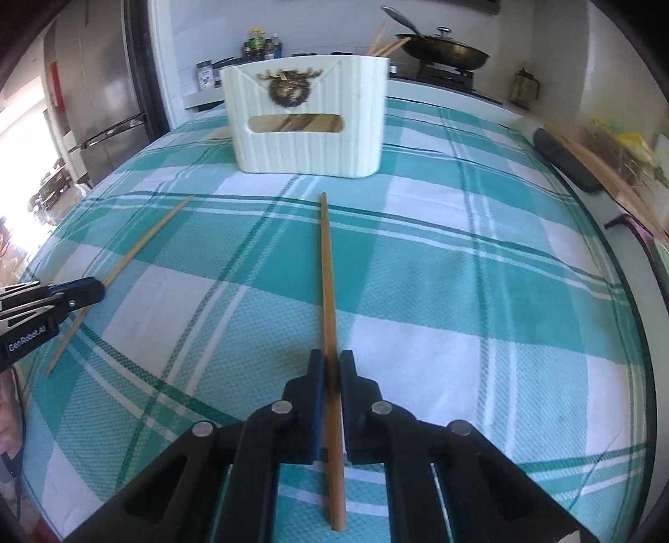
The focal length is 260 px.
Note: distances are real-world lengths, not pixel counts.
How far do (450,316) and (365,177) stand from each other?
6.52 inches

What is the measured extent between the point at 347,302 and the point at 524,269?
0.150 m

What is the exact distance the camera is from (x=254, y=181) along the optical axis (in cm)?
24.2

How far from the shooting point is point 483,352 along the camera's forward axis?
0.127m

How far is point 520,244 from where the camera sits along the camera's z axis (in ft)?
0.594

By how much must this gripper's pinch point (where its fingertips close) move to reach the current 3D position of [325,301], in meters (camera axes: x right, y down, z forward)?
(-0.004, -0.029, 0.019)

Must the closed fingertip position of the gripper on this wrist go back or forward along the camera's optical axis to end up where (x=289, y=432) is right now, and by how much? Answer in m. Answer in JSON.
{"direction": "back", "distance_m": 0.061}

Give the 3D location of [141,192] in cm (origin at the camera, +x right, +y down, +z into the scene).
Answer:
(-25.5, -13.0, 26.0)

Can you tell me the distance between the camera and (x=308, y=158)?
229 millimetres

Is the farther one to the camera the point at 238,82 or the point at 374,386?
the point at 238,82

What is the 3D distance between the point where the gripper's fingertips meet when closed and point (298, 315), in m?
0.033

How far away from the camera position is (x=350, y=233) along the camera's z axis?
0.188m

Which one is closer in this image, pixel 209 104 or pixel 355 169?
pixel 355 169

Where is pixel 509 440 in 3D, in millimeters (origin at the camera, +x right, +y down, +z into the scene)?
(95, 81, 93)

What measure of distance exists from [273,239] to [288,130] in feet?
0.382

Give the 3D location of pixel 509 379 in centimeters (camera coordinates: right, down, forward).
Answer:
(10.4, 5.2, 11.5)

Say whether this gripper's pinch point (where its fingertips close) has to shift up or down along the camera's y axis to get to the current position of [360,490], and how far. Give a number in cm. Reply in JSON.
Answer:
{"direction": "down", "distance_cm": 5.3}

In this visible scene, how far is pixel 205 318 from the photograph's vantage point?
14.4 cm

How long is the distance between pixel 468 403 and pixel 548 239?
7.93 inches

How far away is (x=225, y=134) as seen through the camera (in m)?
0.364

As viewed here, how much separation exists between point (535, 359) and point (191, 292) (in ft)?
0.758

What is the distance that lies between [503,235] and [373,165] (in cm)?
14.3

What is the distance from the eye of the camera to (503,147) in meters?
0.344

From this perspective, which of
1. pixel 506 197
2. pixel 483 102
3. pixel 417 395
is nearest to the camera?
pixel 417 395

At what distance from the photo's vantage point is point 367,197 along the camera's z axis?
0.218 meters

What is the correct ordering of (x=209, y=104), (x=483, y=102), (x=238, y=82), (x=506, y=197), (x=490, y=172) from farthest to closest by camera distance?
(x=209, y=104), (x=483, y=102), (x=490, y=172), (x=506, y=197), (x=238, y=82)

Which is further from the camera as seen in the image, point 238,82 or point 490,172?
point 490,172
